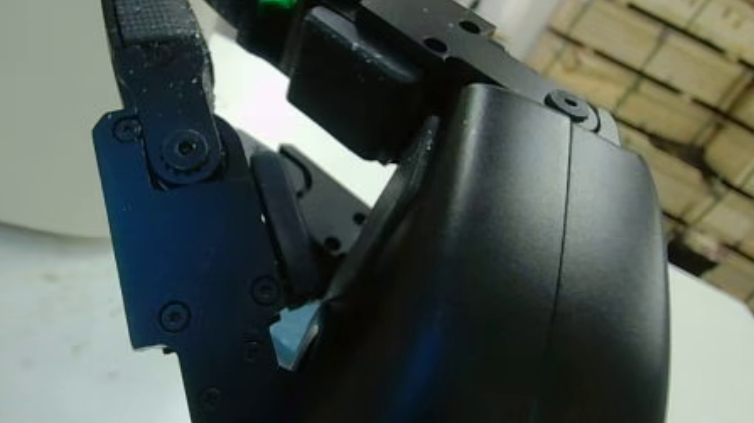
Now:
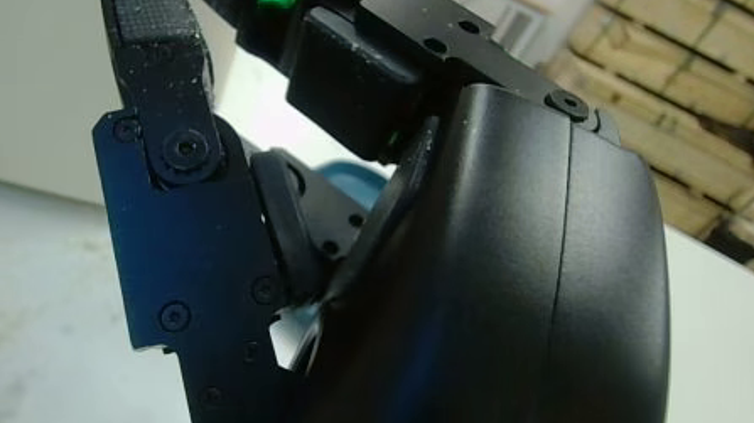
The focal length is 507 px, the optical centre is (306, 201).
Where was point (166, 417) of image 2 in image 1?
out of view
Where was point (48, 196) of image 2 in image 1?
[7, 227]
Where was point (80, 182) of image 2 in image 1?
[43, 211]
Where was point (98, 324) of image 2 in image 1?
[59, 356]
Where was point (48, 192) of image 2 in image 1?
[7, 224]
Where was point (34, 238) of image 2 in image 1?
out of view
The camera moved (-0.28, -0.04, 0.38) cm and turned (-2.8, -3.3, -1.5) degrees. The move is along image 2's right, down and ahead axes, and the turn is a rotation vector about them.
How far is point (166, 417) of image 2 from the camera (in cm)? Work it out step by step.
In image 1: out of view, so can't triangulate
Depth ≈ 12.9 cm
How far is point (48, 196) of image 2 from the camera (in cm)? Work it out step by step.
In image 1: (7, 227)
Lens distortion: small
Corrected for the turn = (7, 227) rotated by (2.8, 3.3, 1.5) degrees = (45, 195)
Disparity in x = 45 - 48 = -3 px, too small to triangulate
Depth ≈ 17.3 cm
